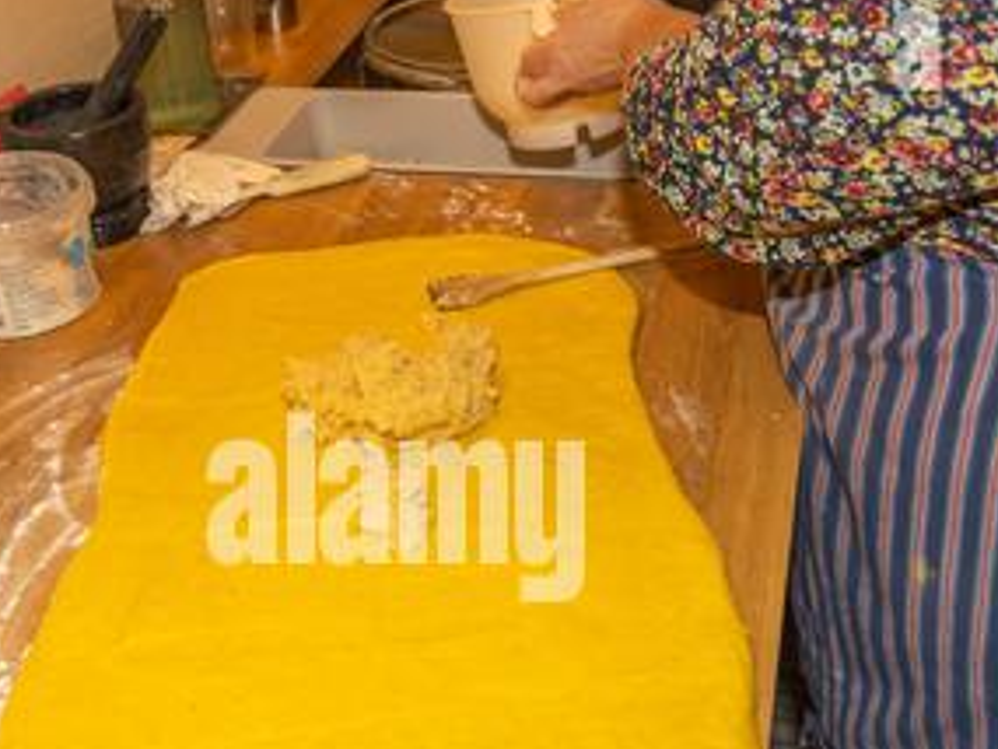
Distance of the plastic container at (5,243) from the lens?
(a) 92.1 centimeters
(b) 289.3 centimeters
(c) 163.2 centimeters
c
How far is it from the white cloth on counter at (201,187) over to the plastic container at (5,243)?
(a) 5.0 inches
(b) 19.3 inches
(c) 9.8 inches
c
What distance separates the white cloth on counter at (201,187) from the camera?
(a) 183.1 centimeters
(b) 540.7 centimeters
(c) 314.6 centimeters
a
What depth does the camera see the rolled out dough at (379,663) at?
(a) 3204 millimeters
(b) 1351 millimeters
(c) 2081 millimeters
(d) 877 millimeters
b
